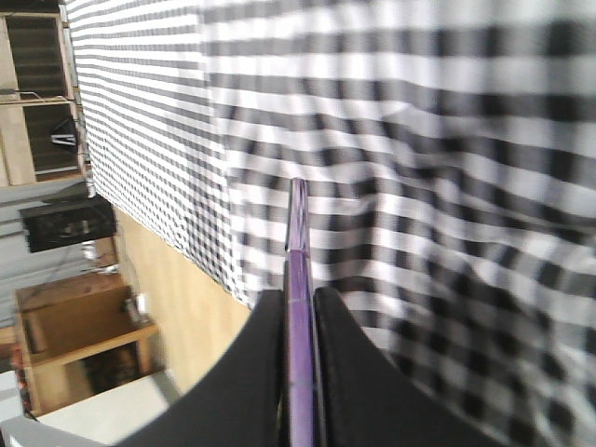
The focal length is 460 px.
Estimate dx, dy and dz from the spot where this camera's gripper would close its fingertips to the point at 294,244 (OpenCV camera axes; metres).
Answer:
(-0.001, -0.020, 0.015)

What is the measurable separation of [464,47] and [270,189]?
154 millimetres

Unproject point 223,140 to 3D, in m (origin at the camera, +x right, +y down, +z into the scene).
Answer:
(-0.049, -0.048, 0.309)

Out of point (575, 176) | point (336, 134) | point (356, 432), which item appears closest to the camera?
point (356, 432)

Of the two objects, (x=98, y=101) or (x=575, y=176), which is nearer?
(x=575, y=176)

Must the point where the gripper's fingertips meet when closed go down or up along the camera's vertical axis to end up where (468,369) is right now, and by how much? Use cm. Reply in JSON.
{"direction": "down", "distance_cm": 4.7}

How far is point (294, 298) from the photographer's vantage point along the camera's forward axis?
10.5cm

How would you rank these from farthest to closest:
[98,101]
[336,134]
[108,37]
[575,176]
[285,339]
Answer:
[98,101]
[108,37]
[336,134]
[575,176]
[285,339]

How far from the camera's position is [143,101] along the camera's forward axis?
750 millimetres

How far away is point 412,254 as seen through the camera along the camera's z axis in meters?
0.25

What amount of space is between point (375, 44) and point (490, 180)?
0.08 m

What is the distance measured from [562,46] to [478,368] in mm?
153

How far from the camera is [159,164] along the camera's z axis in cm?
75.8

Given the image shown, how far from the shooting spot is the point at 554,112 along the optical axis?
0.15 meters

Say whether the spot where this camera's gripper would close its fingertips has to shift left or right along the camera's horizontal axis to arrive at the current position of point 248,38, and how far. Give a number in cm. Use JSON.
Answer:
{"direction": "left", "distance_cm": 3.0}

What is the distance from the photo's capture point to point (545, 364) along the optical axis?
0.19m

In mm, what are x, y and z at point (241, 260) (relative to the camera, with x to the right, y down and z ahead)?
(-40, 36, 335)

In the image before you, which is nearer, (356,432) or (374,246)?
(356,432)

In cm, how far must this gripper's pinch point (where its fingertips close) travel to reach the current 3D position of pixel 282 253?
16.7

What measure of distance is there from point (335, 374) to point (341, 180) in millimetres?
186

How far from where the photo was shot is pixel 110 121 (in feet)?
3.17

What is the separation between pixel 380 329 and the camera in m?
0.28

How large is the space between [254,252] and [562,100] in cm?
20.4

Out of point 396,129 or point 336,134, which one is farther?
point 336,134

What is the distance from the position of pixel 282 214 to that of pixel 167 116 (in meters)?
0.45

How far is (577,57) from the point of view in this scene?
0.13 m

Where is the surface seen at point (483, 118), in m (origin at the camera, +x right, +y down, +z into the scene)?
(0.069, -0.034, 0.170)
